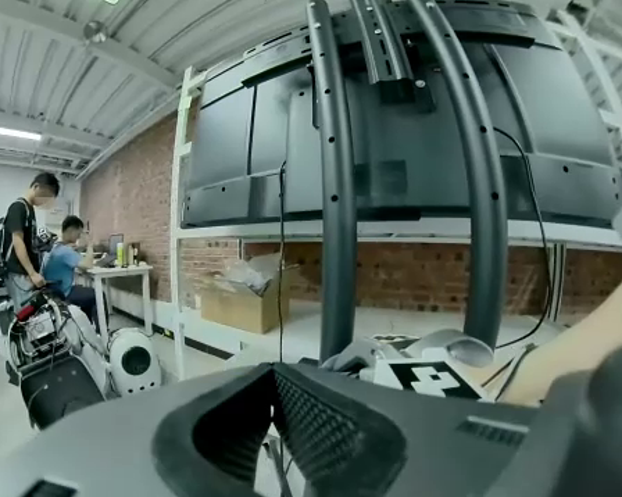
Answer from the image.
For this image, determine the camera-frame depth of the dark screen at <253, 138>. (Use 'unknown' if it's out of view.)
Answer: 49.1 cm
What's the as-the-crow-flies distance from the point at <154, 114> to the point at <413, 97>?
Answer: 270.3 cm
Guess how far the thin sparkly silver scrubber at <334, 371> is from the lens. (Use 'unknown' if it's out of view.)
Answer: unknown
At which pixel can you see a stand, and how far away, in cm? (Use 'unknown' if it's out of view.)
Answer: <336, 208>, 29.3 cm
